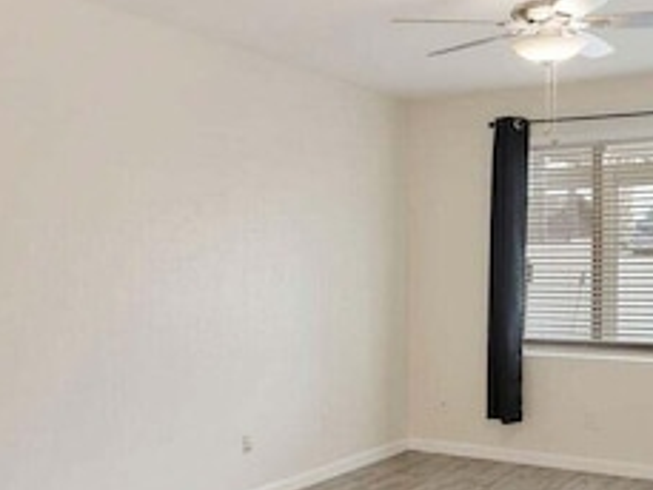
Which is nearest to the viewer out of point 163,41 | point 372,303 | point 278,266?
point 163,41

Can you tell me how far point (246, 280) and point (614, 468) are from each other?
2.82 metres

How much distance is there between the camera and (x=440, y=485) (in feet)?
19.5

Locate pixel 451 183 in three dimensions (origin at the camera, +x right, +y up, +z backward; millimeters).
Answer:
(884, 438, -6979)

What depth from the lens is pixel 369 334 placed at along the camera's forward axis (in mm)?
6642

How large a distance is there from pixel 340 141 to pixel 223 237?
4.75 ft

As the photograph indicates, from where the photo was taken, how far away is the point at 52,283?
4092 mm

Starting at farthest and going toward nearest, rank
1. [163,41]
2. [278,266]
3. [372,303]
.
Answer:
[372,303] → [278,266] → [163,41]

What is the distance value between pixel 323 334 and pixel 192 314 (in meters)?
1.38

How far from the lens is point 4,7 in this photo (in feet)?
12.8

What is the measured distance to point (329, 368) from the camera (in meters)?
6.18

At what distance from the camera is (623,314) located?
649 cm

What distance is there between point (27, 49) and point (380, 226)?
11.0 ft

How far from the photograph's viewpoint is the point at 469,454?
6836 mm

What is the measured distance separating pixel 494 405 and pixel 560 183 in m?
1.59

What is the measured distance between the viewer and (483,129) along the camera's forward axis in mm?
6862

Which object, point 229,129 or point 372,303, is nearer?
point 229,129

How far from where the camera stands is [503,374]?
6.56 m

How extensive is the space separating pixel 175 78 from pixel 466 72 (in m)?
2.10

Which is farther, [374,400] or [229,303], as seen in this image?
[374,400]

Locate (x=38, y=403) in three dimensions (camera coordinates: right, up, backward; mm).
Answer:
(-1252, -686, -4007)

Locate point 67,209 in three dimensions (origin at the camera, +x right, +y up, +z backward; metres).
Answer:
(-1.17, 0.16, -4.18)
